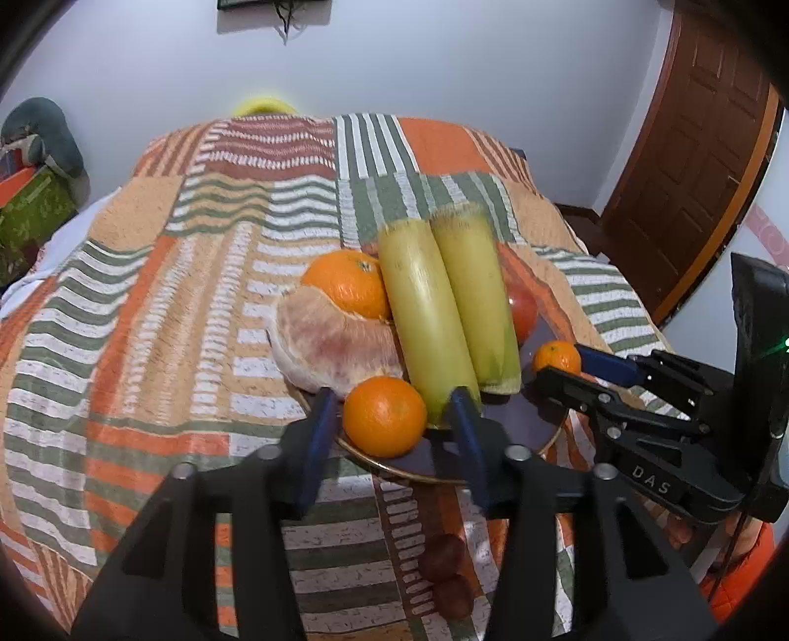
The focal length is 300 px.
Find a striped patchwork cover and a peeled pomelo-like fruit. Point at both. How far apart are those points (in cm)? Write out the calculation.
Striped patchwork cover: pixel (220, 212), depth: about 26.0 cm
Peeled pomelo-like fruit: pixel (321, 345), depth: about 13.9 cm
Gap across the image: about 18.9 cm
Depth gap = 26.0 - 13.9 = 12.1 cm
Total distance = sqrt(gap across the image^2 + depth gap^2) = sqrt(18.9^2 + 12.1^2) = 22.4 cm
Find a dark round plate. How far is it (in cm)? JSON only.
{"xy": [434, 461], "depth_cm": 13.4}
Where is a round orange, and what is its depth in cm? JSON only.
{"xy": [384, 414], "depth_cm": 12.3}
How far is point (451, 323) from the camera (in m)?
0.15
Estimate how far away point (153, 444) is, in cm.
11.8
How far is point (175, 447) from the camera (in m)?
0.12
